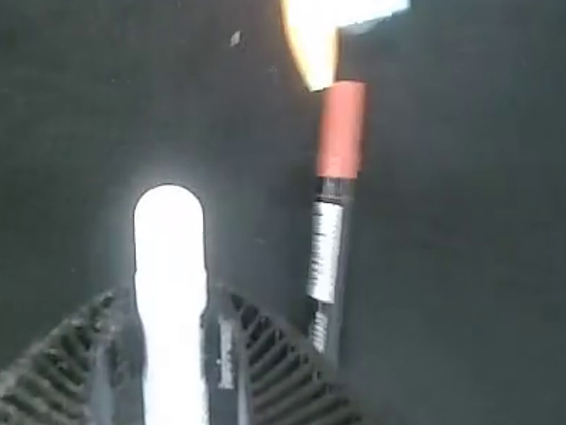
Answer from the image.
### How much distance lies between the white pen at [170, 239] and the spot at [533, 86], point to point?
approximately 121 millimeters

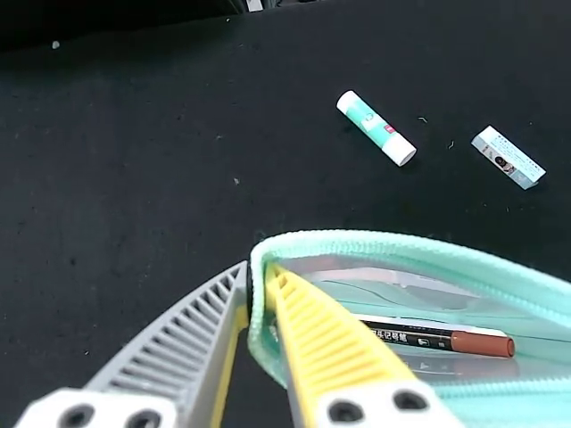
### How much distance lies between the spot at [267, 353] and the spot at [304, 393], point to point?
approximately 47 millimeters

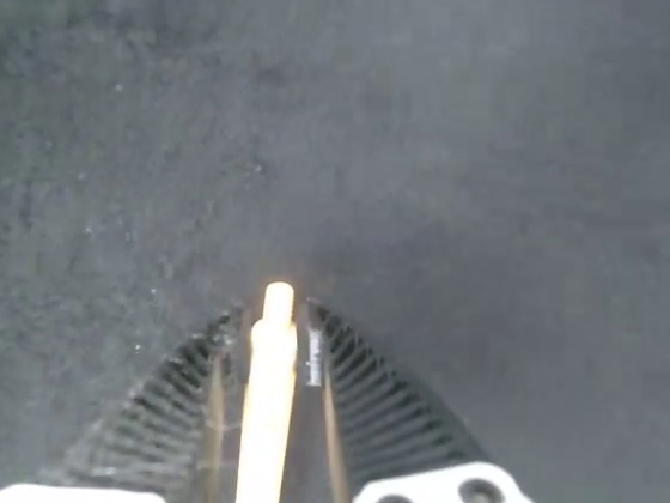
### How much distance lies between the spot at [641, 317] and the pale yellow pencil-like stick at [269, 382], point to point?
approximately 108 millimeters

